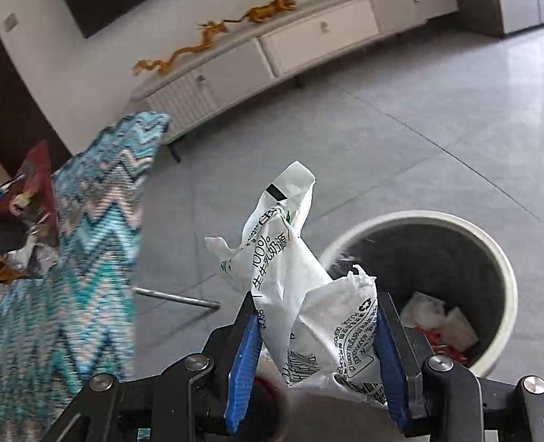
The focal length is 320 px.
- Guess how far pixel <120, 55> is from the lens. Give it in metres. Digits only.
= 1.441
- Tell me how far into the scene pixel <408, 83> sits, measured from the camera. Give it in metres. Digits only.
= 1.233
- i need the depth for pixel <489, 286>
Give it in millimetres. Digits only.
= 319
